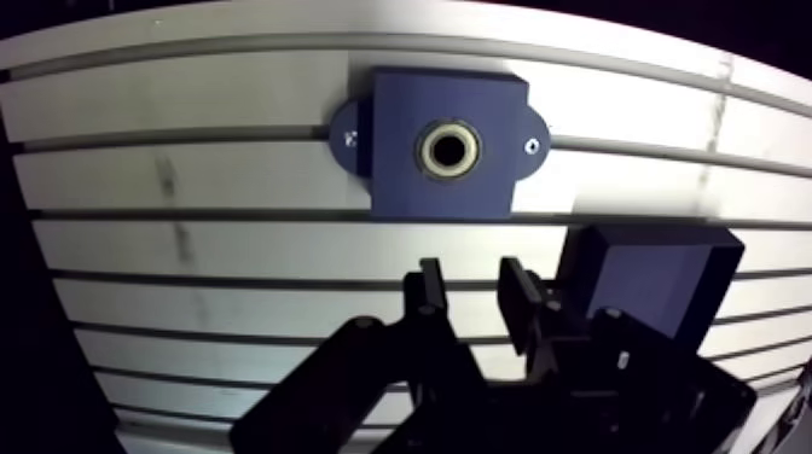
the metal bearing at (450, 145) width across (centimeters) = 3.1
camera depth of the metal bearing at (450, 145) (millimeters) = 223
